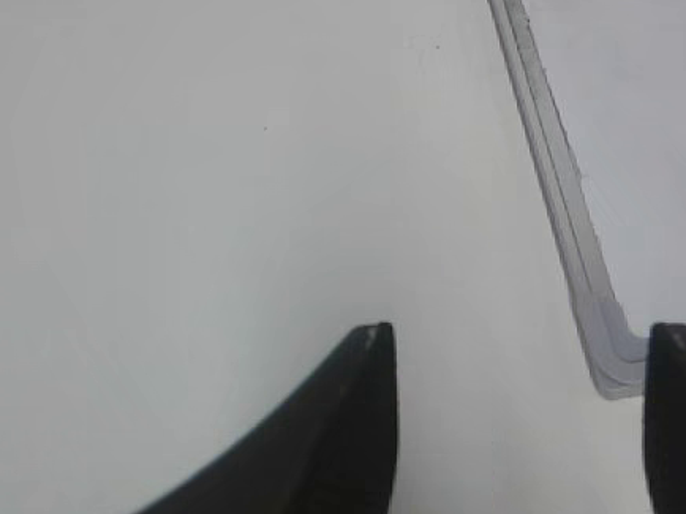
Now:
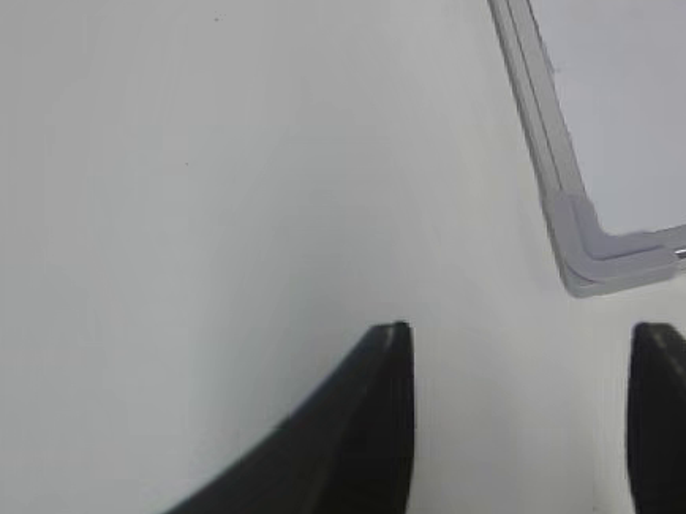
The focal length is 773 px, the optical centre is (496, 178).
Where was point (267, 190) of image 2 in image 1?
[309, 292]
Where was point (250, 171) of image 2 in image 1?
[293, 274]
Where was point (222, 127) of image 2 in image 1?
[267, 231]
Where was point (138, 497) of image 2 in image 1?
out of view
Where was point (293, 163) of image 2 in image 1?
[334, 266]
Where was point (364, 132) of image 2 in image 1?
[401, 235]
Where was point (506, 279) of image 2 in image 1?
[539, 381]
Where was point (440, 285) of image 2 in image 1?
[474, 387]
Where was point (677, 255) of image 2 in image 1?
out of view
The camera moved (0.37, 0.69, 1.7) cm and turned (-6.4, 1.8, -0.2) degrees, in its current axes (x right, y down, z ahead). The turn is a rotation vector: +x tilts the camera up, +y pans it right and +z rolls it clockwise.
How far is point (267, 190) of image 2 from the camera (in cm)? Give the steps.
In image 1: (309, 292)
Lens distortion: small
Corrected for the turn = (309, 292) rotated by (6.4, -1.8, 0.2) degrees = (285, 205)
Shift in x = 285 − 267 = 18 px
Pixels from centre = 285 − 496 = -211 px
Depth = (focal length × move right − pixels from centre × move ahead) ÷ shift = (773 × 0.37 − (-211) × 1.7) ÷ 18 = (286.01 − (-358.7)) ÷ 18 = 644.71 ÷ 18 = 35.8 cm
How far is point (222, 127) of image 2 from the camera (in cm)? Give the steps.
In image 1: (267, 231)
Lens distortion: small
Corrected for the turn = (267, 231) rotated by (6.4, -1.8, 0.2) degrees = (241, 144)
Shift in x = 241 − 222 = 19 px
Pixels from centre = 241 − 496 = -255 px
Depth = (focal length × move right − pixels from centre × move ahead) ÷ shift = (773 × 0.37 − (-255) × 1.7) ÷ 19 = (286.01 − (-433.5)) ÷ 19 = 719.51 ÷ 19 = 37.9 cm
